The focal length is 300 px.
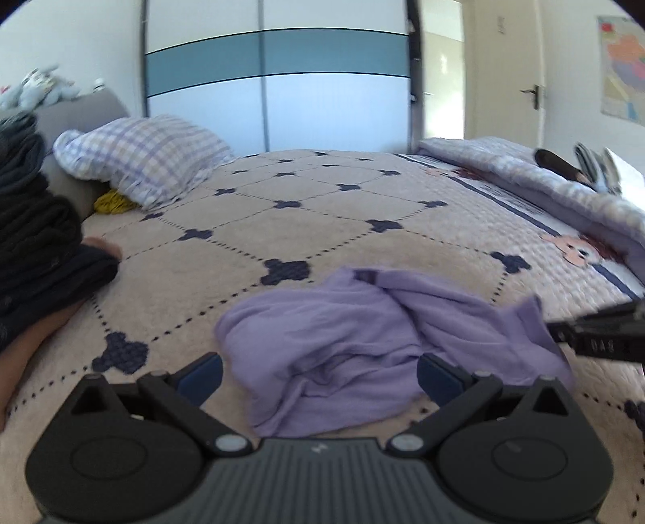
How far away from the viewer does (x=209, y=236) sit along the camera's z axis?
47.3 cm

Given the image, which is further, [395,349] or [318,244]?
[318,244]

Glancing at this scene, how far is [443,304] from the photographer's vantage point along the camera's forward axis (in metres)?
0.230

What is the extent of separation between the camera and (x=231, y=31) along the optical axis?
123.7cm

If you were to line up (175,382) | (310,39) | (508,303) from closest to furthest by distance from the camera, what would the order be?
(175,382) < (508,303) < (310,39)

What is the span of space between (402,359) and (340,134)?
67.65 inches

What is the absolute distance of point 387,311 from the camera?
0.769 ft

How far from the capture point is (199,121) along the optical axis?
151.2 centimetres

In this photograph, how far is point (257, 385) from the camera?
0.561 feet

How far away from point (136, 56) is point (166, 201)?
1.457 meters

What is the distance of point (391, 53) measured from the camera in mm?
1388

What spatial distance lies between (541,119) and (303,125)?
1.651 meters

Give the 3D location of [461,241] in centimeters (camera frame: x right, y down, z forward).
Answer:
(22.0, -6.6, 42.8)

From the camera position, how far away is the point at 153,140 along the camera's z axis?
2.165ft

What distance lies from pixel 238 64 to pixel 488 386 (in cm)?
189.6

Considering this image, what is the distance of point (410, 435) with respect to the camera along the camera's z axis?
0.205 ft

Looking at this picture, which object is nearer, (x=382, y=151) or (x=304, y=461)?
(x=304, y=461)

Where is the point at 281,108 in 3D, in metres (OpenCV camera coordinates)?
(-0.216, -1.017, 1.530)

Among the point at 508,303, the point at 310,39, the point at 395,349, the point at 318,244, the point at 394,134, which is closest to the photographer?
the point at 395,349

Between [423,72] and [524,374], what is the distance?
1.967 meters

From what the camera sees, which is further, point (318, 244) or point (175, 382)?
point (318, 244)

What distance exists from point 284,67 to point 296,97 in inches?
8.00

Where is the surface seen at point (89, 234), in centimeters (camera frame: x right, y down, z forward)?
(-52.5, -11.3, 53.7)
